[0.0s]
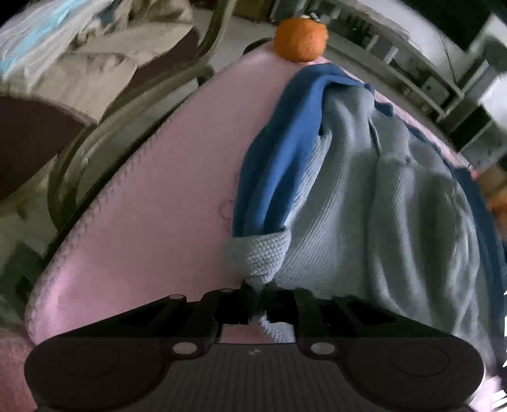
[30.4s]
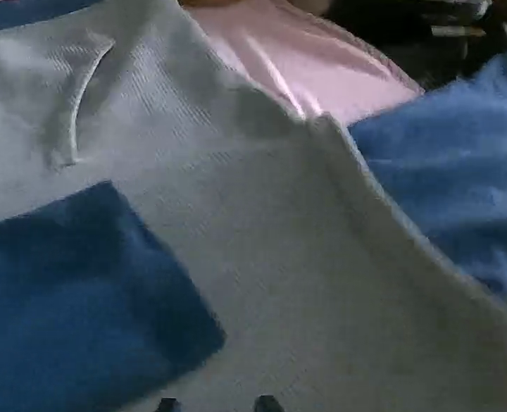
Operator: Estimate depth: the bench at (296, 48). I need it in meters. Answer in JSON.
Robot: {"result_m": 0.37}
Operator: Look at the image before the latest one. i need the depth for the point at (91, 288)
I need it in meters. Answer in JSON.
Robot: {"result_m": 0.14}
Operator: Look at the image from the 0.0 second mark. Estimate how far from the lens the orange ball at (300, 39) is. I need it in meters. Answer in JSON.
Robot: {"result_m": 0.31}
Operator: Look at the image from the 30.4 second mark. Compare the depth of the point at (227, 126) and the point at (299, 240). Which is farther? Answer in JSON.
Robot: {"result": "point at (227, 126)"}
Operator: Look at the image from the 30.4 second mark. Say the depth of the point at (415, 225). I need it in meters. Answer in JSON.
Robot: {"result_m": 0.23}
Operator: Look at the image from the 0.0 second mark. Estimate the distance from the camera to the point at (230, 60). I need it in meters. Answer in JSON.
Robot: {"result_m": 1.14}
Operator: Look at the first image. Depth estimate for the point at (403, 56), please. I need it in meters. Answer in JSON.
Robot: {"result_m": 1.44}
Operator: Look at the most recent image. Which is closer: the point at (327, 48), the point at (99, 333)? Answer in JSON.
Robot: {"result": "point at (99, 333)"}
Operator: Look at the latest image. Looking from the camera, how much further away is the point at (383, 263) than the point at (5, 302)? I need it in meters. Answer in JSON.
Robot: {"result_m": 0.04}
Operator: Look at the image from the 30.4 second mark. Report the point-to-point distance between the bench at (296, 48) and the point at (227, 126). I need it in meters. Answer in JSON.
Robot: {"result_m": 0.14}
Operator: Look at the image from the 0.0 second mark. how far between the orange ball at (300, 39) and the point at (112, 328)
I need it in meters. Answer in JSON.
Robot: {"result_m": 0.44}
